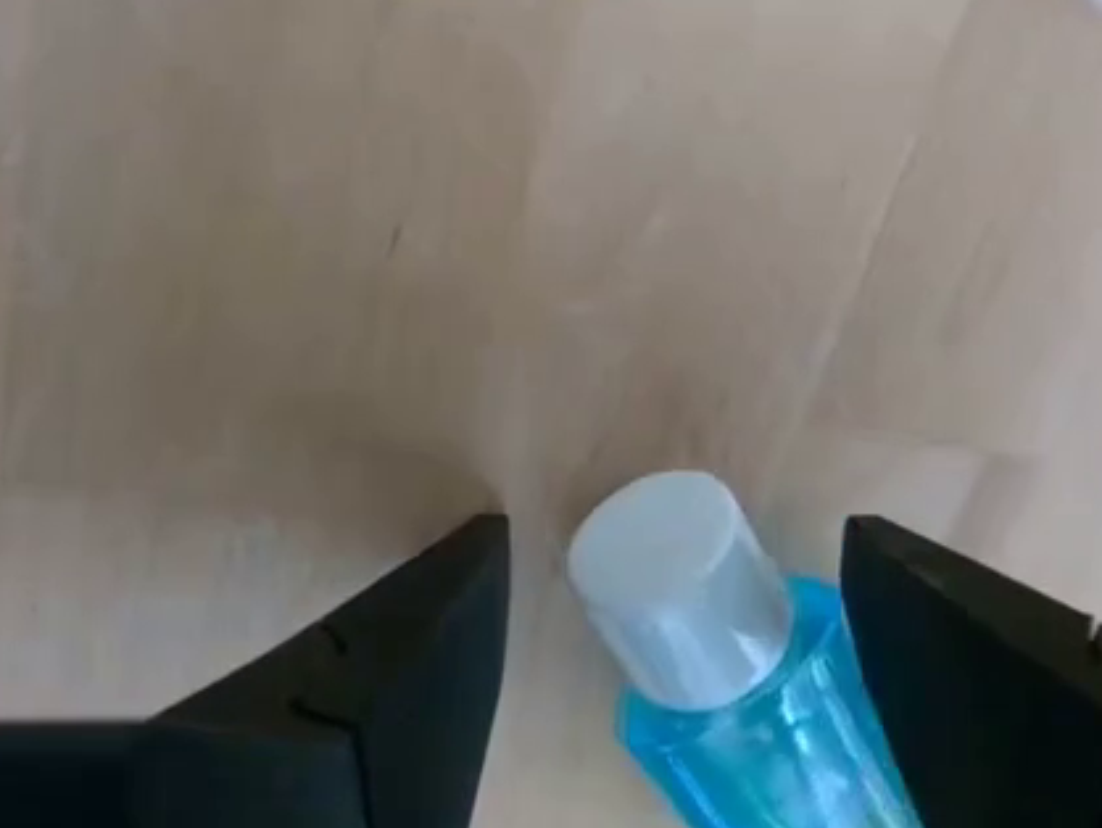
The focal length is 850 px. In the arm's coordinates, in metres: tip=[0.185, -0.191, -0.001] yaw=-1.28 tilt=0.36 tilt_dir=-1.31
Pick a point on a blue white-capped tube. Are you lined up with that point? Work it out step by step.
Blue white-capped tube: pixel (718, 650)
Going straight down, the gripper lands at: (673, 546)
Error right in the image ≈ 0.001 m
Error up in the image ≈ -0.008 m
Image right, in the arm's axes = (cos(yaw), sin(yaw)) = (cos(-1.28), sin(-1.28)) = (0.287, -0.958)
Image up, in the arm's axes = (-sin(yaw), cos(yaw)) = (0.958, 0.287)
Move = error right × image right + error up × image up = 0.001 × (0.287, -0.958) + (-0.008) × (0.958, 0.287) = (-0.007, -0.003) m
Goal = tip + move = (0.185, -0.191) + (-0.007, -0.003) = (0.178, -0.194) m
Length of the move = √((-0.007)² + (-0.003)²) = 0.008 m
Lined up (within 0.02 m)? 0.008 < 0.02, so yes
